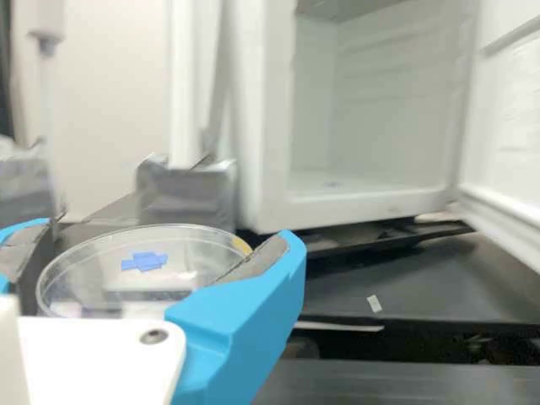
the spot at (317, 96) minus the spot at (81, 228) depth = 192 millimeters
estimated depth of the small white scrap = 325 millimeters
